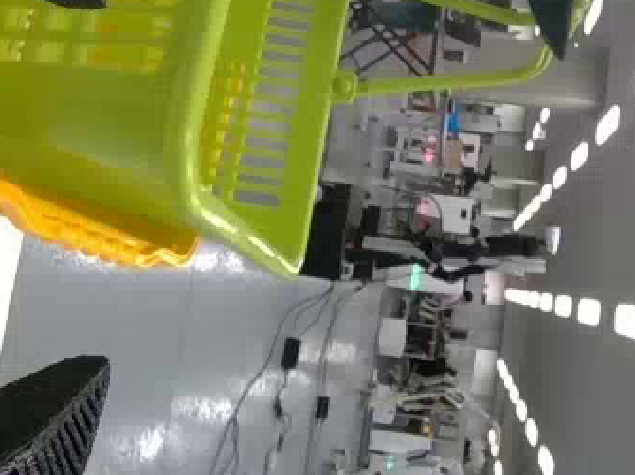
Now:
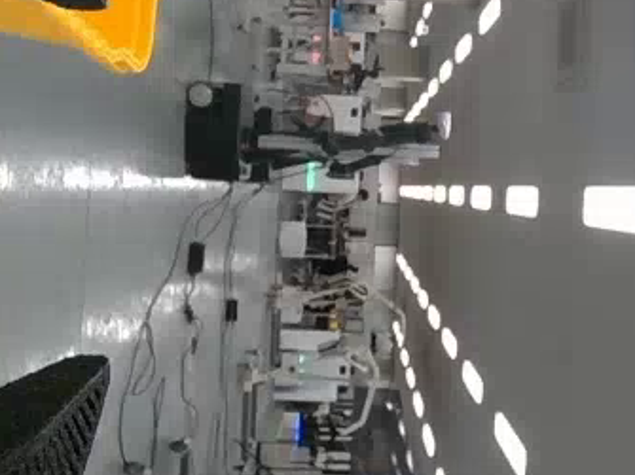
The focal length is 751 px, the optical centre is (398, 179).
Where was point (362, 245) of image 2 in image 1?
[463, 347]
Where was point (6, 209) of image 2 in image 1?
[109, 300]
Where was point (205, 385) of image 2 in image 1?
out of view
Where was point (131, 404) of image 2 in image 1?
out of view
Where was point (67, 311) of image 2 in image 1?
[156, 403]
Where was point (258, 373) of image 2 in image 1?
out of view
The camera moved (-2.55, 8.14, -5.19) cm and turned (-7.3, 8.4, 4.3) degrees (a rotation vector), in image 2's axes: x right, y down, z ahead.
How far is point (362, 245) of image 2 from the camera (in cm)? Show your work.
Match in image 1: (463, 347)
Lens distortion: small
Corrected for the turn = (463, 347) rotated by (7.3, -8.4, -4.3) degrees = (361, 247)
Parallax in y = 247 - 245 = 2 px, too small to triangulate
Estimated depth ≈ 1004.4 cm
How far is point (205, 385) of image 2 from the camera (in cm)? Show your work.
Match in image 1: out of view, so can't triangulate
Estimated depth ≈ 541.7 cm
